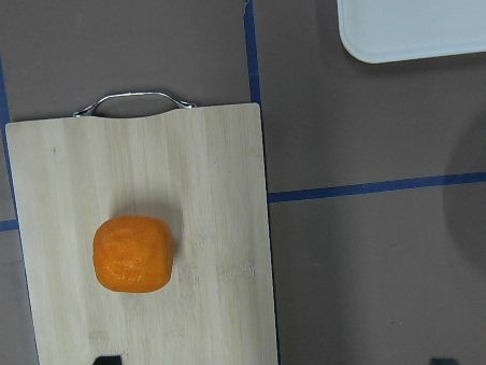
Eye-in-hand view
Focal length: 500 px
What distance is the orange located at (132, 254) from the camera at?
About 42.1 cm.
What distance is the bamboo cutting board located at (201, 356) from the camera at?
About 50.5 cm.
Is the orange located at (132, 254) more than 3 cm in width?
Yes.
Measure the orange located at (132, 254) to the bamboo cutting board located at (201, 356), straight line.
About 15.0 cm.
